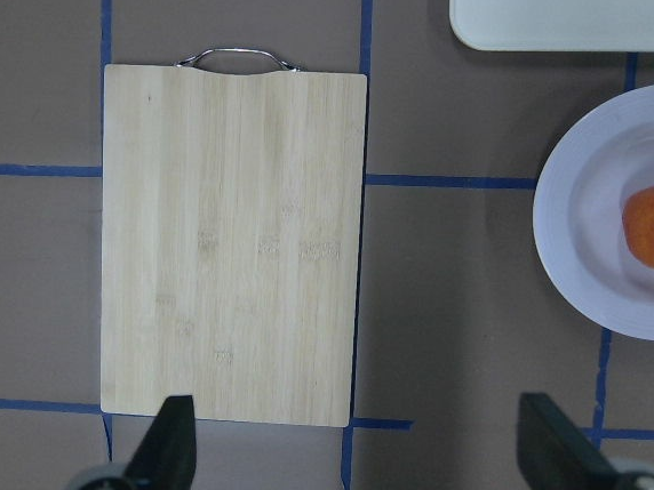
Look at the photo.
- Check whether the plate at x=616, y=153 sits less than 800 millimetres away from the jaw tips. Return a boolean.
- true
